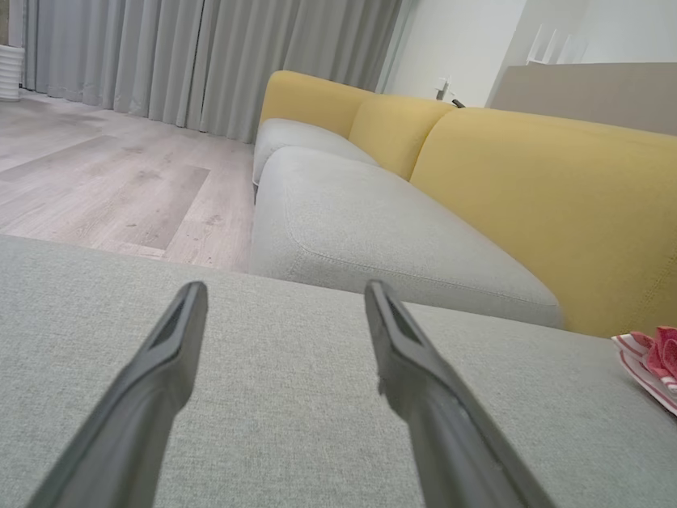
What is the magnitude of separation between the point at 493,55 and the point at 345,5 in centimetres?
193.1

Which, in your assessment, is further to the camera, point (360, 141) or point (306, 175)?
point (360, 141)

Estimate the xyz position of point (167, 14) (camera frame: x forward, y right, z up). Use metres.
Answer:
(3.045, -1.384, 1.951)

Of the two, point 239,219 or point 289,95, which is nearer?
point 239,219

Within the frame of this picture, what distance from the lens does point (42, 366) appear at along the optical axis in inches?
8.38

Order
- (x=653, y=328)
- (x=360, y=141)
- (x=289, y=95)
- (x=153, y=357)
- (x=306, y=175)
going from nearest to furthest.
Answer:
1. (x=153, y=357)
2. (x=653, y=328)
3. (x=306, y=175)
4. (x=360, y=141)
5. (x=289, y=95)

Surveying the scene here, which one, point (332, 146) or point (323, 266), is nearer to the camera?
point (323, 266)

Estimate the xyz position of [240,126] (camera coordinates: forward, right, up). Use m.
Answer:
(3.494, -0.881, 1.151)

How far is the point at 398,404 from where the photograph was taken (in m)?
0.086

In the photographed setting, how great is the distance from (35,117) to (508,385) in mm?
2939

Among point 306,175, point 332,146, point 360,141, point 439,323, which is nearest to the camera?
point 439,323

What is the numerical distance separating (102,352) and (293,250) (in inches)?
17.49

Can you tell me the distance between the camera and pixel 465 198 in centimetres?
130.6

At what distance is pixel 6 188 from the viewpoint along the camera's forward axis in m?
1.235

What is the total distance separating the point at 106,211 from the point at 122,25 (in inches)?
101.36

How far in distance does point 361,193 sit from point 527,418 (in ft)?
2.429

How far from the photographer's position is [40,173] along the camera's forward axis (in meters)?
1.450

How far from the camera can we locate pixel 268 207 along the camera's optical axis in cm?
99.6

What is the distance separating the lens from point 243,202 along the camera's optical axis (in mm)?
1875

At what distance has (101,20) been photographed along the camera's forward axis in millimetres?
2950

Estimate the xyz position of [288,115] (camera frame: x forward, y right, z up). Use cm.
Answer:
(286.3, -36.7, 100.9)

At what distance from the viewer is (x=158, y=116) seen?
3.313 meters

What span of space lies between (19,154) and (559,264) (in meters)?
2.057
